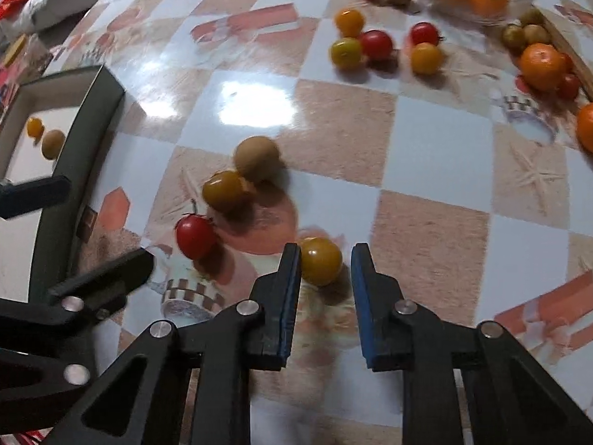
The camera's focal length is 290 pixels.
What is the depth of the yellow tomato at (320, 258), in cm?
13.3
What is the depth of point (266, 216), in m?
0.15
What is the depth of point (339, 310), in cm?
13.2
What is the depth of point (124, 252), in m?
0.15
